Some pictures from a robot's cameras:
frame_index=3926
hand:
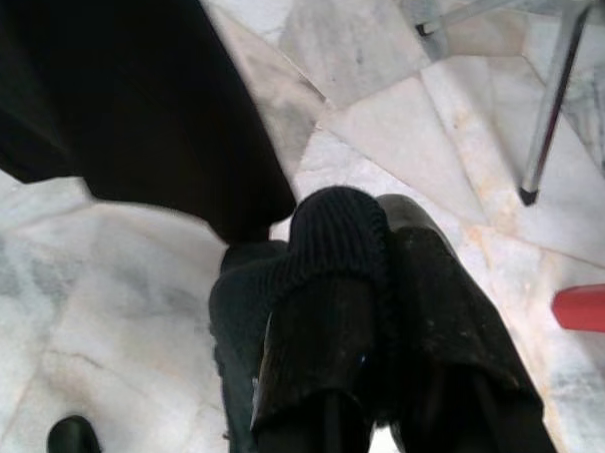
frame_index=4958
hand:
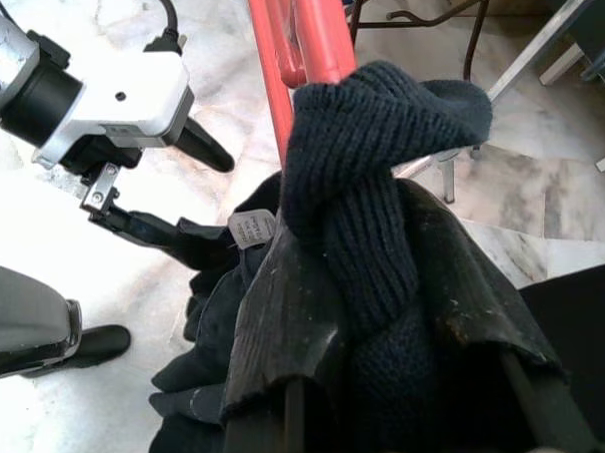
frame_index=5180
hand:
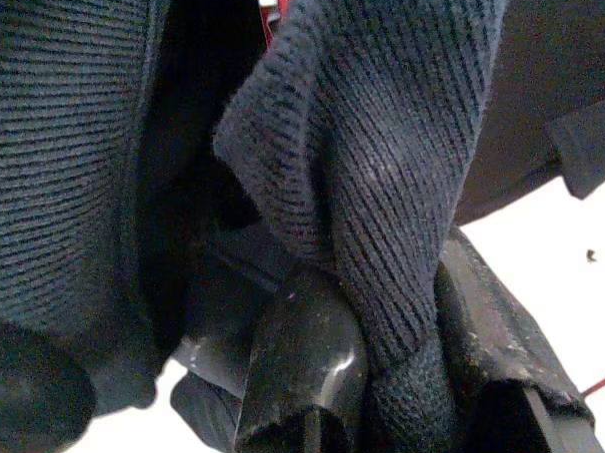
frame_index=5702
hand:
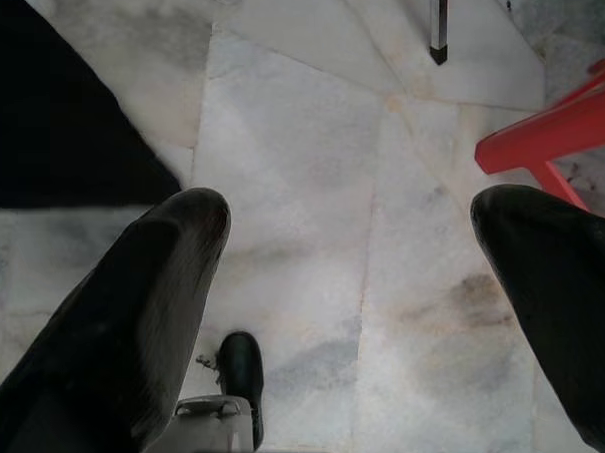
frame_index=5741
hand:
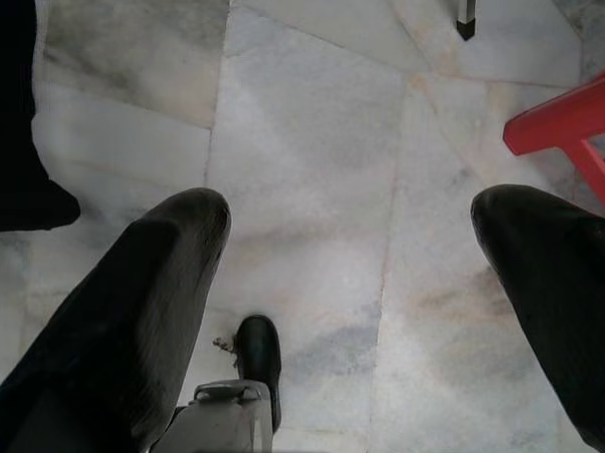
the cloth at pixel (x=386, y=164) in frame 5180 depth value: 0.06 m.
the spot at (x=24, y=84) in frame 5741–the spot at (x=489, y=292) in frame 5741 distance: 0.88 m.
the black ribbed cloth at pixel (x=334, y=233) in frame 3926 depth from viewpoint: 0.07 m.
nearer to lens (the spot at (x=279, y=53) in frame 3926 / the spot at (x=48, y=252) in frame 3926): The spot at (x=48, y=252) in frame 3926.
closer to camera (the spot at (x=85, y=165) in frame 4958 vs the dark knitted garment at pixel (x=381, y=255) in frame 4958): The dark knitted garment at pixel (x=381, y=255) in frame 4958.
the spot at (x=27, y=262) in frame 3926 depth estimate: 0.71 m.
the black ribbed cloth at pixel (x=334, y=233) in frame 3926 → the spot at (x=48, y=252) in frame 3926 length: 0.79 m.
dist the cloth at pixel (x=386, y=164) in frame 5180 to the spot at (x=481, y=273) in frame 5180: 0.03 m.
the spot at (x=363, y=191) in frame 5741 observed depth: 0.69 m.
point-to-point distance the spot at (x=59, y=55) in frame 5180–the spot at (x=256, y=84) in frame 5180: 0.03 m.
